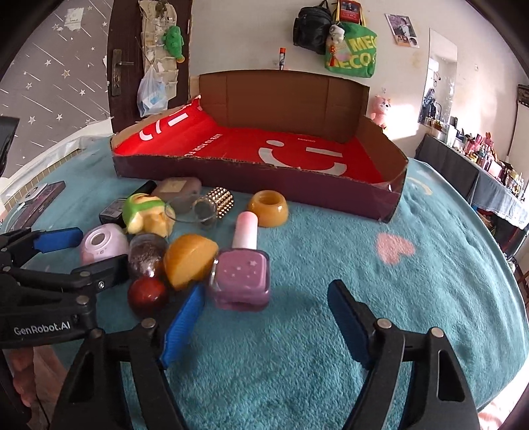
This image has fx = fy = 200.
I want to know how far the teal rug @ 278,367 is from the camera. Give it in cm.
8.9 cm.

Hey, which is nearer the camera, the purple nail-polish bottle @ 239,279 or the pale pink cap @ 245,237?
The purple nail-polish bottle.

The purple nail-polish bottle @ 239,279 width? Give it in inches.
1.3 in.

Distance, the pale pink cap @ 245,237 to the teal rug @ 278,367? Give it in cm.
8.7 cm.

